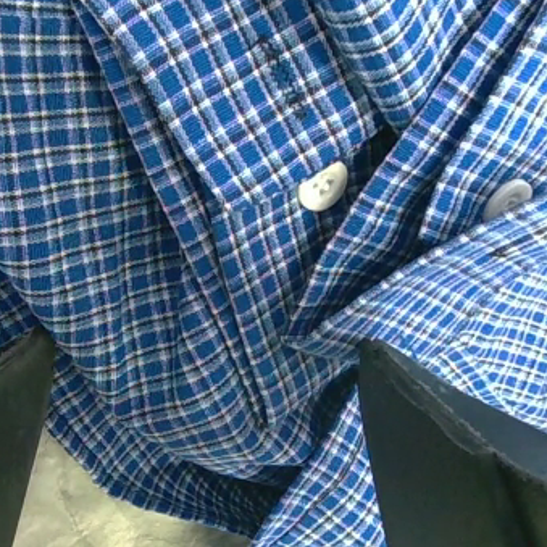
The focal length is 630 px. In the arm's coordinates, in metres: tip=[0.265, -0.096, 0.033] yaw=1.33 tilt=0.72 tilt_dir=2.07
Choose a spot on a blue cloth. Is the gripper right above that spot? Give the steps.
Blue cloth: pixel (113, 68)
Spot straight below the gripper: (203, 348)
Error right in the image ≈ -0.016 m
Error up in the image ≈ 0.063 m
Image right, in the arm's axes = (cos(yaw), sin(yaw)) = (cos(1.33), sin(1.33)) = (0.238, 0.971)
Image up, in the arm's axes = (-sin(yaw), cos(yaw)) = (-0.971, 0.238)
Move = error right * image right + error up * image up = -0.016 * (0.238, 0.971) + 0.063 * (-0.971, 0.238) = (-0.065, -0.001) m
Target = tip + move = (0.265, -0.096) + (-0.065, -0.001) = (0.200, -0.097) m
Distance to move = sqrt((-0.065)^2 + (-0.001)^2) = 0.065 m
Lined up (within 0.02 m)? 0.065 >= 0.02, so no
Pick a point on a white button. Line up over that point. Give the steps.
White button: pixel (321, 189)
Spot straight below the gripper: (203, 348)
Error right in the image ≈ 0.022 m
Error up in the image ≈ 0.038 m
Image right, in the arm's axes = (cos(yaw), sin(yaw)) = (cos(1.33), sin(1.33)) = (0.238, 0.971)
Image up, in the arm's axes = (-sin(yaw), cos(yaw)) = (-0.971, 0.238)
Move = error right * image right + error up * image up = 0.022 * (0.238, 0.971) + 0.038 * (-0.971, 0.238) = (-0.032, 0.030) m
Target = tip + move = (0.265, -0.096) + (-0.032, 0.030) = (0.233, -0.066) m
Distance to move = sqrt((-0.032)^2 + 0.030^2) = 0.044 m
Lined up to begin with (within 0.02 m)? 0.044 >= 0.02, so no
